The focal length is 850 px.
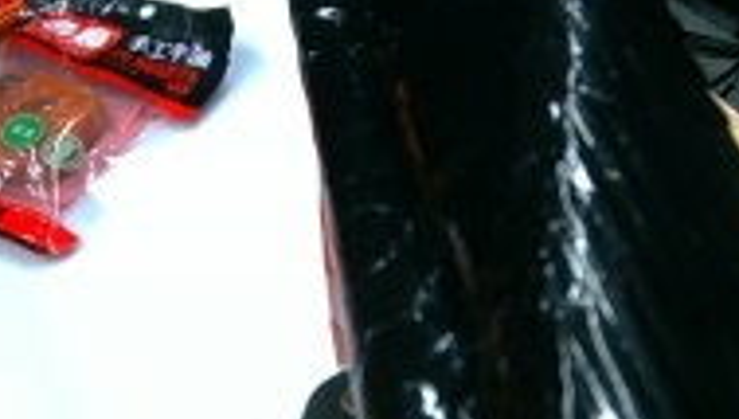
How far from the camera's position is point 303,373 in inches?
11.86

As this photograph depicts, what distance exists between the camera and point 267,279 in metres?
0.33

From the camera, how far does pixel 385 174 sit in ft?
0.24

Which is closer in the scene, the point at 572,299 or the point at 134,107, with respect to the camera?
the point at 572,299

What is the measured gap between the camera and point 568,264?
2.26 inches

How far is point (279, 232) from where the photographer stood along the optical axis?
0.35 metres

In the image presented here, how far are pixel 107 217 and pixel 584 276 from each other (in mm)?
323

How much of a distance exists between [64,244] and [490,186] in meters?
0.30

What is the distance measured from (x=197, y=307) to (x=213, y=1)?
21.3cm

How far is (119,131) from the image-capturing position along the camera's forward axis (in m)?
0.39

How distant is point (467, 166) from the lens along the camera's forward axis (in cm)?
6.8

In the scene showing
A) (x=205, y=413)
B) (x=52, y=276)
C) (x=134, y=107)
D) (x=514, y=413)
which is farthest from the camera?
(x=134, y=107)

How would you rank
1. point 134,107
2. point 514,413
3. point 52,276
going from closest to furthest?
1. point 514,413
2. point 52,276
3. point 134,107

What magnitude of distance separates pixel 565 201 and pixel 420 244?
13 millimetres

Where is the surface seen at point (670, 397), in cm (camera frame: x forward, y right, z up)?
(5.3, 2.0, -1.2)

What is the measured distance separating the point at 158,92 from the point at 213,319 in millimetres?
132

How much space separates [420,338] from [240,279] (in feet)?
0.90

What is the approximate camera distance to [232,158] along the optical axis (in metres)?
0.38

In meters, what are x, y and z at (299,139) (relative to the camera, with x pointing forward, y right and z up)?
(0.392, -0.030, 0.032)

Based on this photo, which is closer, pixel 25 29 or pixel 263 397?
pixel 263 397

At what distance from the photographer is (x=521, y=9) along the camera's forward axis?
71mm

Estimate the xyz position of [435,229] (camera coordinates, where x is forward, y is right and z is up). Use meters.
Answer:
(0.068, 0.006, -0.002)

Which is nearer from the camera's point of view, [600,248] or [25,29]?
[600,248]
